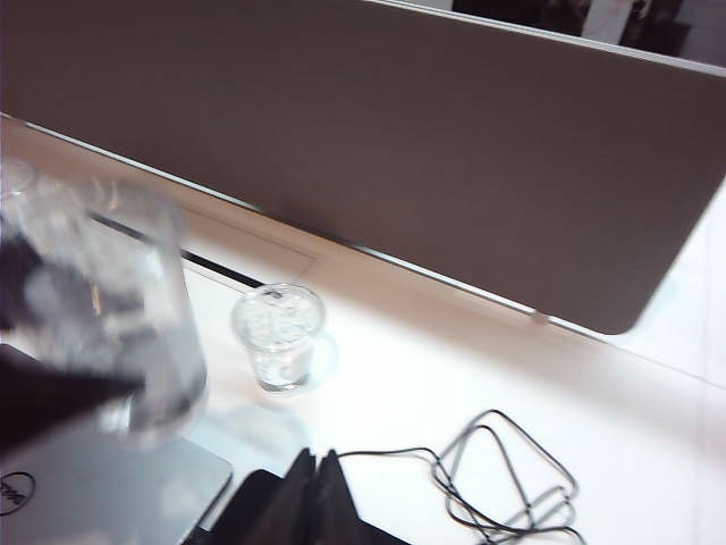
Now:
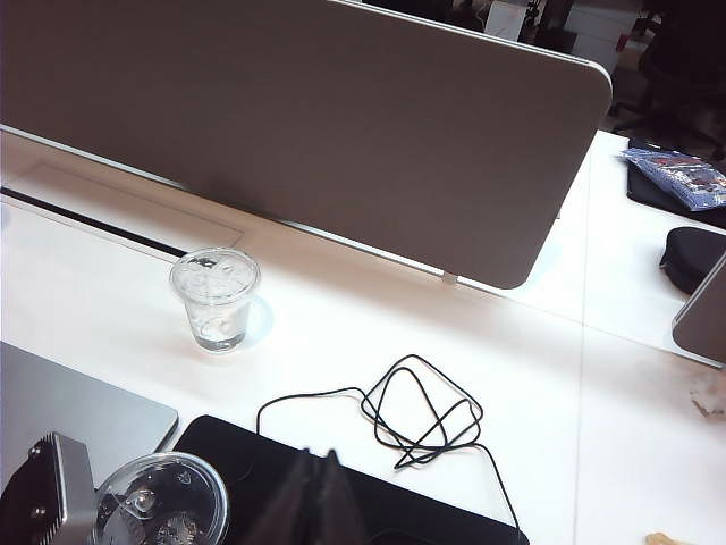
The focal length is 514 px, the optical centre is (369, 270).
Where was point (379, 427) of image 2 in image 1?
[452, 499]
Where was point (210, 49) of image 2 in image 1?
[282, 70]
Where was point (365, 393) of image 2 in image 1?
[438, 455]
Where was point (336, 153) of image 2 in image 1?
[413, 179]
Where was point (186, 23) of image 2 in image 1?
[258, 43]
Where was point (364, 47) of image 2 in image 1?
[447, 63]
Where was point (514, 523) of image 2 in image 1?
out of view
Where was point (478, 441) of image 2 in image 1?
[569, 524]
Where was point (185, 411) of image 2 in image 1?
[240, 465]
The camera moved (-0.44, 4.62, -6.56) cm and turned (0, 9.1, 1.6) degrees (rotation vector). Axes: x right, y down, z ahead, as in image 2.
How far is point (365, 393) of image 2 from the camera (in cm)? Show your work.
In image 1: (438, 455)
Lens distortion: small
With the camera's turn undone = (438, 455) rotated by (0, -9.1, -1.6) degrees = (361, 452)
Parallax in y = 452 - 393 = 59 px
Pixels from centre = 452 - 270 = 182 px
Depth = (focal length × move down - pixels from centre × move ahead) / parallax = (514 × 4.62 - 182 × (-6.56)) / 59 = (2374.68 - (-1193.92)) / 59 = 3568.6 / 59 = 60.5 cm
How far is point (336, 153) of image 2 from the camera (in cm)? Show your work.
In image 1: (413, 179)
Lens distortion: small
With the camera's turn undone = (413, 179) rotated by (0, -9.1, -1.6) degrees = (329, 179)
Parallax in y = 179 - 153 = 26 px
Pixels from centre = 179 - 270 = -91 px
Depth = (focal length × move down - pixels from centre × move ahead) / parallax = (514 × 4.62 - (-91) × (-6.56)) / 26 = (2374.68 - 596.96) / 26 = 1777.72 / 26 = 68.4 cm
